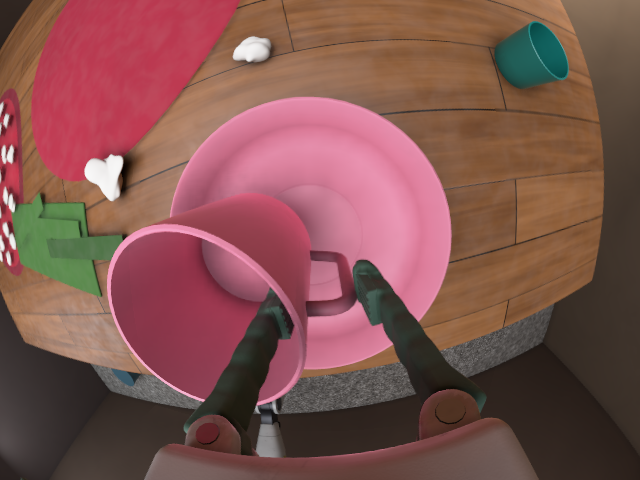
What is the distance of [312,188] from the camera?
323 millimetres

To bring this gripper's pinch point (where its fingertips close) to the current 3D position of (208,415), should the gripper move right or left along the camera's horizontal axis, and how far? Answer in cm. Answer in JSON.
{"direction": "left", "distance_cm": 4.4}

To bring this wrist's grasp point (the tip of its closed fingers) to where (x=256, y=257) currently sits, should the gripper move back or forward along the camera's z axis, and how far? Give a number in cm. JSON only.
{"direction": "back", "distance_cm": 5.2}

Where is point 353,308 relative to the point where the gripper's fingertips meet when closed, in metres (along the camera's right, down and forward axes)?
(0.046, 0.068, 0.180)

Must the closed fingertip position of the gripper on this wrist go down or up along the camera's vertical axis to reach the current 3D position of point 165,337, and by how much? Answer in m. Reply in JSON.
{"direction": "down", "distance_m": 0.055}

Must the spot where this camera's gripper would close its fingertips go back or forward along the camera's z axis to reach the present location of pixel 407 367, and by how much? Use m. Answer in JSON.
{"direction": "back", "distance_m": 0.081}

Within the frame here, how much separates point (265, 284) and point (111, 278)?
19.7 cm

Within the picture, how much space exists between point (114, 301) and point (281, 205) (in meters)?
0.19

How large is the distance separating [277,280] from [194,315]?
0.17 meters

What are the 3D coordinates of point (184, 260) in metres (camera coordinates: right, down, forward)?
(-0.152, 0.023, 0.244)

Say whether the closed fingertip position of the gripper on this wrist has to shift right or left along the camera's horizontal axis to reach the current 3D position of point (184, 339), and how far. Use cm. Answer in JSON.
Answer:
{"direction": "left", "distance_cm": 13.6}

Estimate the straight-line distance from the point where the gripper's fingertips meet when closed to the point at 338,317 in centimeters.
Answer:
20.2

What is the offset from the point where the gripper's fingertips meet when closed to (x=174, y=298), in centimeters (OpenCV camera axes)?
(-15.4, 2.5, 4.2)

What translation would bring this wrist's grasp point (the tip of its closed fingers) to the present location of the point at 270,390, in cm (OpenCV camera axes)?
(-4.2, 7.8, -1.7)

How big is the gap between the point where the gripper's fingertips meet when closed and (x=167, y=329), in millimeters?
157

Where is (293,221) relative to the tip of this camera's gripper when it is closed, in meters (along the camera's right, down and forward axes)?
(-0.031, -0.053, 0.068)

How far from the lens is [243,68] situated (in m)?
0.28

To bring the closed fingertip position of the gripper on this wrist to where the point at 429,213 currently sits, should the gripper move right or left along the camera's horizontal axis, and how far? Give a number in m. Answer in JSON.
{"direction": "right", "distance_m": 0.127}

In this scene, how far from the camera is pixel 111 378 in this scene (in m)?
1.57

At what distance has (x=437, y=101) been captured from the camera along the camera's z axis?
0.29 metres
